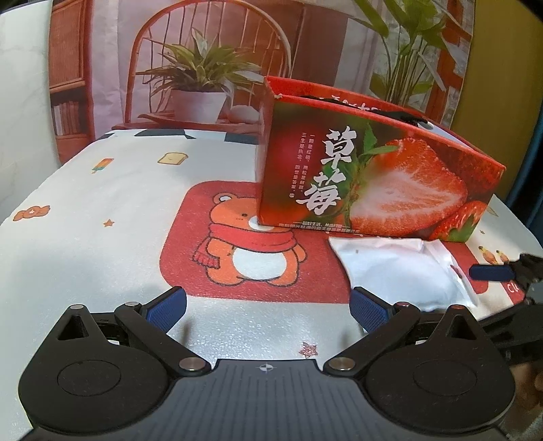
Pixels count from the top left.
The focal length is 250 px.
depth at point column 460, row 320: 71 mm.
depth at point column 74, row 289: 152 mm.
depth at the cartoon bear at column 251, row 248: 222 mm.
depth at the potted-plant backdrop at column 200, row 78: 500 mm.
